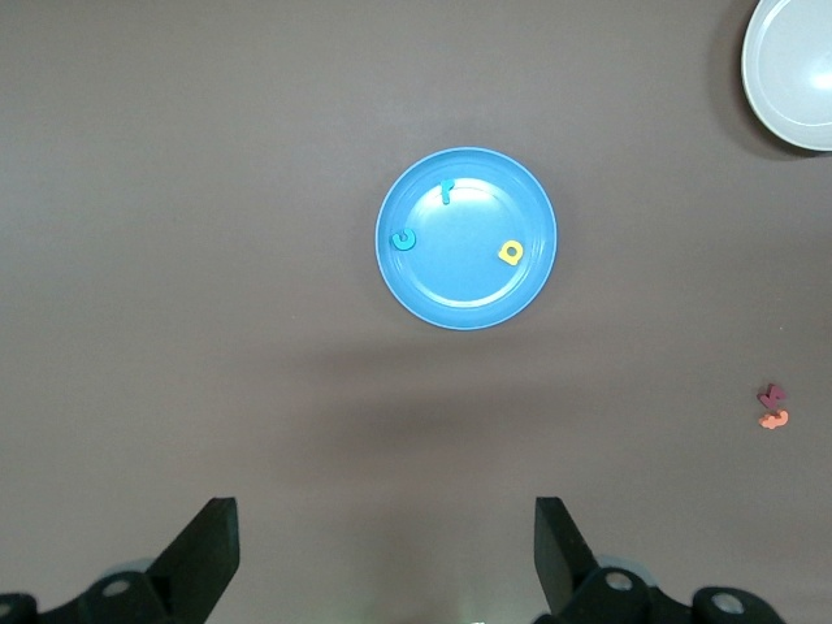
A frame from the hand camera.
**Question:** Relative to my fingertips, how far to the side is the blue plate near 455,280?
**Answer:** 2.0 inches to the right

